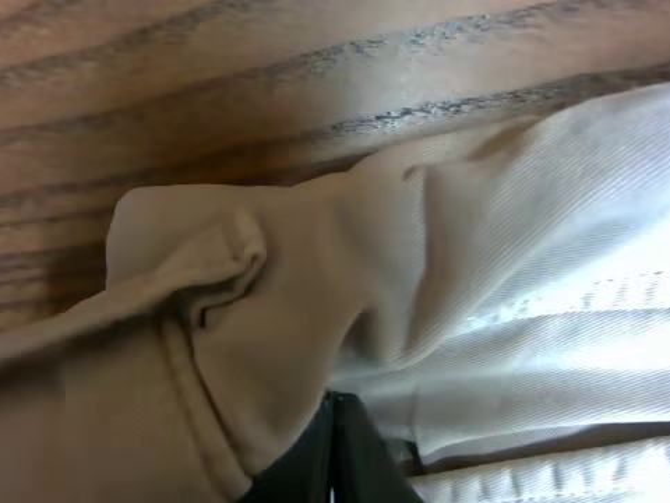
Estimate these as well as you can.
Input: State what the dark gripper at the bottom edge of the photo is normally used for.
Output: It is normally used for grasping and holding objects.
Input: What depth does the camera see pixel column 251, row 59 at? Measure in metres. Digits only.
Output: 0.09
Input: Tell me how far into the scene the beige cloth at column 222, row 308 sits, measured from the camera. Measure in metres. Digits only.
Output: 0.09
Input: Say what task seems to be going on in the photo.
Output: A gripper seems to be handling a piece of fabric on a wooden surface, perhaps to fold or pick it up.
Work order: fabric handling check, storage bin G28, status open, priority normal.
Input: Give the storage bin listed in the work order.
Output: The storage bin listed is G28.
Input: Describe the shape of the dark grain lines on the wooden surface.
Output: They are long, gently wavy streaks.
